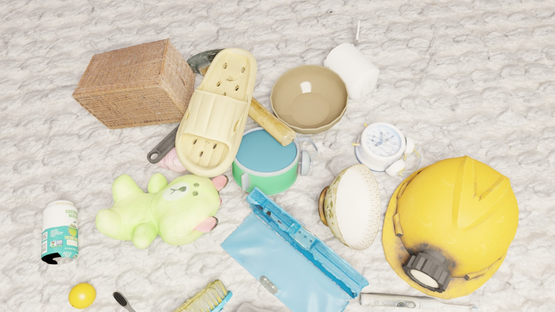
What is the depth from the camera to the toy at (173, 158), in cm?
73.9
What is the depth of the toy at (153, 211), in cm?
67.9
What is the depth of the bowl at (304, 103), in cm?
79.1
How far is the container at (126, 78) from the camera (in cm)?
75.9
